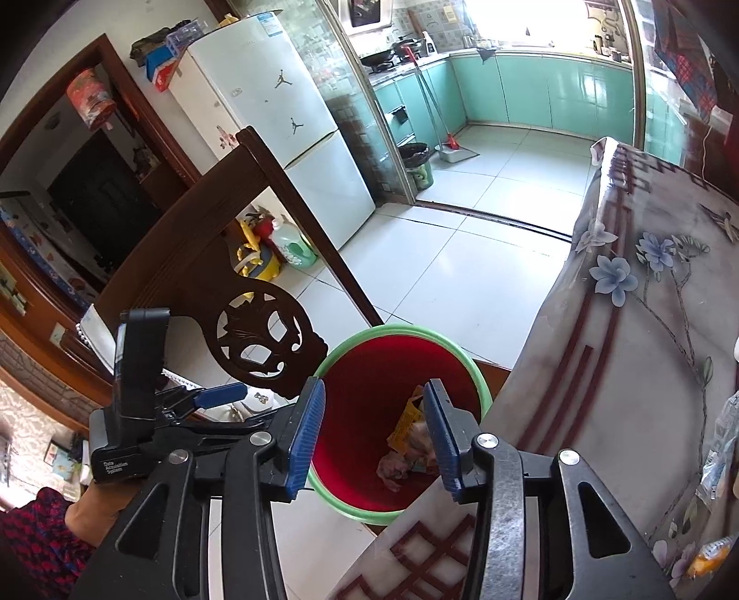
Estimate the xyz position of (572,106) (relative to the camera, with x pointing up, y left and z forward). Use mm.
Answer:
(1594, -1566, 1343)

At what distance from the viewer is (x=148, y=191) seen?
6.227 feet

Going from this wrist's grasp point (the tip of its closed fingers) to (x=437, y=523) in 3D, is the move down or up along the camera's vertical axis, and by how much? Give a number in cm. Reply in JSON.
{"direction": "down", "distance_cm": 11.9}

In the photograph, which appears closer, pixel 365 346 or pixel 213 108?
pixel 365 346

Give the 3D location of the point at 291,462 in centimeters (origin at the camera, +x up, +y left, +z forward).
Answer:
(-4.5, 2.3, 7.4)

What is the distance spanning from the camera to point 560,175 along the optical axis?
134.1cm

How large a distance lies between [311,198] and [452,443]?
1.493 m

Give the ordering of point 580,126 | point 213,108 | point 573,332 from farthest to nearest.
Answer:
1. point 580,126
2. point 213,108
3. point 573,332

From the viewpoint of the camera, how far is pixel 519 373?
22.2 centimetres

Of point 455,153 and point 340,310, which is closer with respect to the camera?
point 340,310

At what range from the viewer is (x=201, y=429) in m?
0.152

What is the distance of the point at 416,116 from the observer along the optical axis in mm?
1645

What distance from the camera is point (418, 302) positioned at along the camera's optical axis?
1223mm

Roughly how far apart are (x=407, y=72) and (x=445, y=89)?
53.4 cm

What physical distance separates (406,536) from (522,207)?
1.563 metres

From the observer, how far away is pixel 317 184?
137.5cm

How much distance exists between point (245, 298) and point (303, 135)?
117.2cm

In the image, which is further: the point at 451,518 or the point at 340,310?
the point at 340,310

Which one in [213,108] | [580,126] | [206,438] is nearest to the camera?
[206,438]

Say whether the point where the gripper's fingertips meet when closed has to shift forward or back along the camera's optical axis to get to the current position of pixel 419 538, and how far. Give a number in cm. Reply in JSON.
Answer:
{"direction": "forward", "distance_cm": 3.2}

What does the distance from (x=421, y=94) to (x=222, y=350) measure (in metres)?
2.063

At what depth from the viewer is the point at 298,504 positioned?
2.853 ft

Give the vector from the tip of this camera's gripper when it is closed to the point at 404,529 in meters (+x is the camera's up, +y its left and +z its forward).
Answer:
(-0.137, -0.026, 0.048)

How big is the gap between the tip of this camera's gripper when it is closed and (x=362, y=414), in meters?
0.357

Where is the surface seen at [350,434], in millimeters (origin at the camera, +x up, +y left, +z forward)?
(-201, 33, 436)

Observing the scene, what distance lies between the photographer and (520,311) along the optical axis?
100.4 centimetres

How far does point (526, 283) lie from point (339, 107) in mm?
1383
